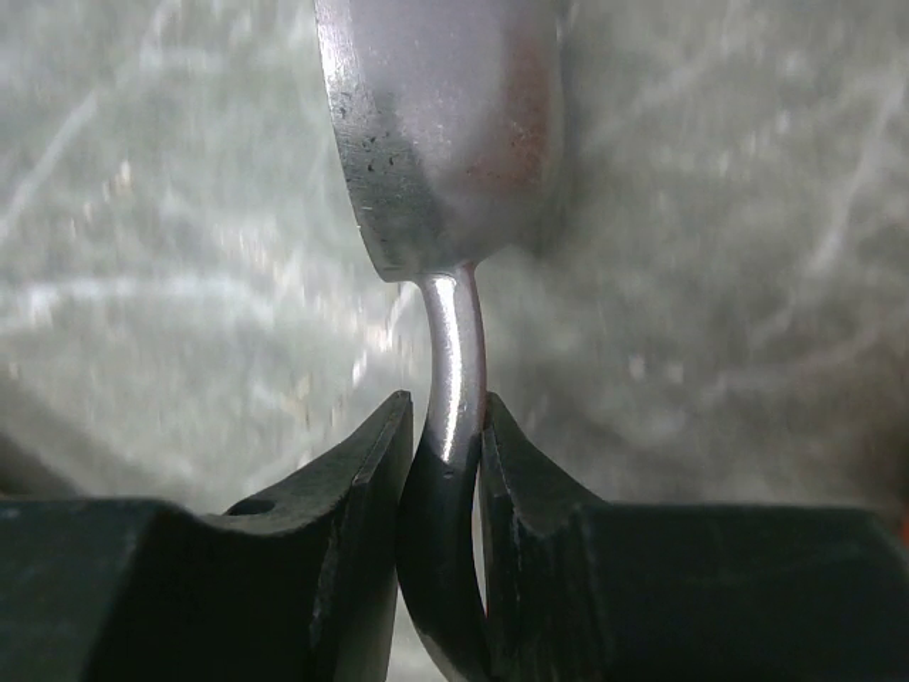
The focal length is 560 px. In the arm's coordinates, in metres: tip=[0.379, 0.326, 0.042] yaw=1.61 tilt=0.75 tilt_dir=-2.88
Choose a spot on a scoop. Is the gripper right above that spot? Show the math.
Scoop: pixel (443, 88)
Going straight down, the gripper lands at: (466, 385)
Gap right in the image ≈ 0.014 m, after correcting for the viewing angle (in raw pixels, the point is left of the landing spot)
Gap up in the image ≈ 0.067 m
Image right, in the arm's axes = (cos(yaw), sin(yaw)) = (cos(1.61), sin(1.61)) = (-0.039, 0.999)
Image up, in the arm's axes = (-sin(yaw), cos(yaw)) = (-0.999, -0.039)
Move = gap right × image right + gap up × image up = 0.014 × (-0.039, 0.999) + 0.067 × (-0.999, -0.039) = (-0.067, 0.011) m
Target = tip + move = (0.379, 0.326) + (-0.067, 0.011) = (0.312, 0.337) m
Distance to move = √((-0.067)² + 0.011²) = 0.068 m
Lined up (within 0.02 m)? 0.068 ≥ 0.02, so no
